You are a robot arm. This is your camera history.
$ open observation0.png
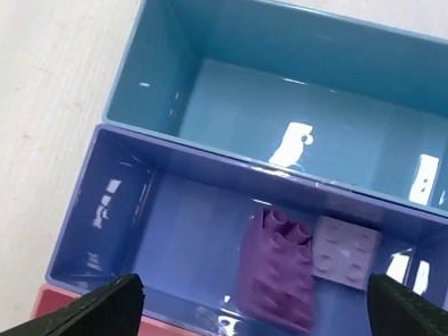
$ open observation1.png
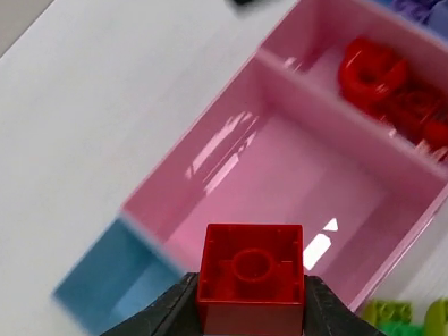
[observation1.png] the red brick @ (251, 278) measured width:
0.031 m.
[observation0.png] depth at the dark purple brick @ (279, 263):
0.224 m.
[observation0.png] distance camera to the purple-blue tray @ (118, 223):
0.235 m.
